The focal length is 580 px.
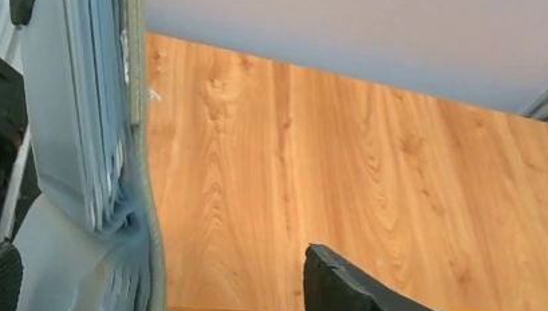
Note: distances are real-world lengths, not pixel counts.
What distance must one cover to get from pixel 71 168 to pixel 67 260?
30 millimetres

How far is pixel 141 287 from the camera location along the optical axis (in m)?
0.118

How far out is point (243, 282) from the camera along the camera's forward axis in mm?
573

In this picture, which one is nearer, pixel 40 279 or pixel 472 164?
pixel 40 279

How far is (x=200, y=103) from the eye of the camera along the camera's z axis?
0.698m

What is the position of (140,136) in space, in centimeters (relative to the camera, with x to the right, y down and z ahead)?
(-2.7, -0.4, 11.2)

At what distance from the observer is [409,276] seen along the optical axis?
0.654 metres

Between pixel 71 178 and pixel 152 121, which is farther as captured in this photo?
pixel 152 121

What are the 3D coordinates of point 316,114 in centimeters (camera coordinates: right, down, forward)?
(5.1, -5.2, 76.0)

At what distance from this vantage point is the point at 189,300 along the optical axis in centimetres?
53.8

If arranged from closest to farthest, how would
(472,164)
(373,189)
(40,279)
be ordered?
(40,279) < (373,189) < (472,164)

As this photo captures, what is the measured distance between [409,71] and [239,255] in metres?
0.419

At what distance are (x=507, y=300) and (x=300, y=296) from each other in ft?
0.829

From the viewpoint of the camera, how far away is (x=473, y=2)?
78.0 cm

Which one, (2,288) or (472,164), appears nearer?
(2,288)

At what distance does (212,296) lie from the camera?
1.803ft

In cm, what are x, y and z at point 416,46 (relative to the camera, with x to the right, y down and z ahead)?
(18.8, -14.7, 82.9)

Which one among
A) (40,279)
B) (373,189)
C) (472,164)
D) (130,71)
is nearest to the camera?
(130,71)

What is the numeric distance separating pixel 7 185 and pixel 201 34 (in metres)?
0.355

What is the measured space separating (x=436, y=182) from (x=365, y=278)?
26.15 inches

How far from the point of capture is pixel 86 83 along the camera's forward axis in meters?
0.111

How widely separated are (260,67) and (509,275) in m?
0.392

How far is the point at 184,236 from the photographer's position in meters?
0.579
